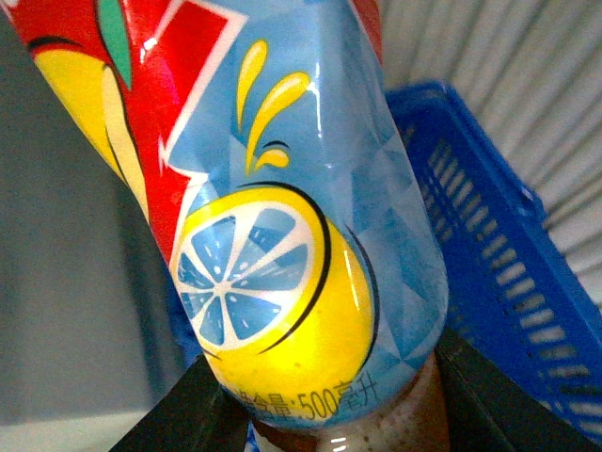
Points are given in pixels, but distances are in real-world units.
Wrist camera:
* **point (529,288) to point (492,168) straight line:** 120 mm
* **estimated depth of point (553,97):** 322 mm
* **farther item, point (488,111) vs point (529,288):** point (488,111)
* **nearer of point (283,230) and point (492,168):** point (283,230)
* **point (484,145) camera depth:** 366 mm
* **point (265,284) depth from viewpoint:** 63 mm
